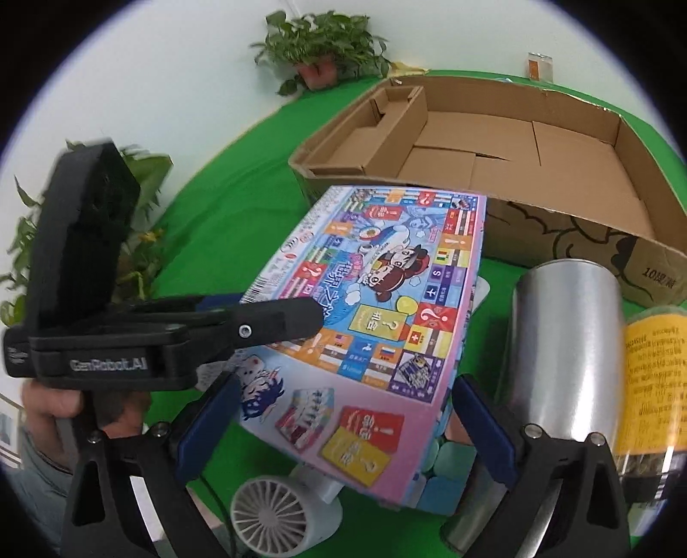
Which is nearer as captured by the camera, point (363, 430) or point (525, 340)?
point (363, 430)

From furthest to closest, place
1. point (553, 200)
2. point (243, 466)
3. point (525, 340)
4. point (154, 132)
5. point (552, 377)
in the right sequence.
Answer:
point (154, 132) > point (553, 200) > point (243, 466) > point (525, 340) > point (552, 377)

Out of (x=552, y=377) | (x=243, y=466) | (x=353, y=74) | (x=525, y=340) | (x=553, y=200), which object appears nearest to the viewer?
(x=552, y=377)

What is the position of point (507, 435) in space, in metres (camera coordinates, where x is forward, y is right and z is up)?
(0.063, 0.052, -0.044)

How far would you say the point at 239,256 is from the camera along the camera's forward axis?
322mm

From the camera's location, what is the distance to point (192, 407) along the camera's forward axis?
0.077 m

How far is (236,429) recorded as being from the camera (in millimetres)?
196

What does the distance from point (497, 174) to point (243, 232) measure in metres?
0.346

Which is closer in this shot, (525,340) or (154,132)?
(525,340)

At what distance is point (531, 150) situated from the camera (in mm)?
261

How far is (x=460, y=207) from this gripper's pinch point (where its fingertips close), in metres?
0.118

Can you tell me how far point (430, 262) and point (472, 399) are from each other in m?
0.072

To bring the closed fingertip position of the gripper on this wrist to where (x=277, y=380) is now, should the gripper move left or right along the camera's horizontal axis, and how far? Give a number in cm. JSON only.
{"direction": "left", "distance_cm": 3.2}

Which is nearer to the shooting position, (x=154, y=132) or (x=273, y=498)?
(x=273, y=498)

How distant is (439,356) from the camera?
0.100 metres

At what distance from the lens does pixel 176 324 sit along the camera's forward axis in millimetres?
78

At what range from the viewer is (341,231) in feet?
0.544

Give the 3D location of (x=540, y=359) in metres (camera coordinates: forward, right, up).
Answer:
(0.099, 0.095, -0.031)

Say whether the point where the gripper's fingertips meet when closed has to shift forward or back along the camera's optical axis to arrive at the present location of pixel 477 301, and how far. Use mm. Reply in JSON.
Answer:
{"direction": "forward", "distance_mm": 43}

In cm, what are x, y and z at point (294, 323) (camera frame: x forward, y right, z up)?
(11.6, -2.2, -1.2)

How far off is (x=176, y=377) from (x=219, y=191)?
524 mm

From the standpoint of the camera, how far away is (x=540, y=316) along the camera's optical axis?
109 millimetres

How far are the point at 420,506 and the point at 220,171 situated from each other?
723 mm

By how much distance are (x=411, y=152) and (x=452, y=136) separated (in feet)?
0.261

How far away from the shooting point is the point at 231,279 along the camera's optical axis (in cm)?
30.4

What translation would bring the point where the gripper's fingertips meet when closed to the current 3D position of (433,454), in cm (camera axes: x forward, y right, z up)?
(1.6, 5.9, -7.0)

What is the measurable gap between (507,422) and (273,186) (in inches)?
17.15
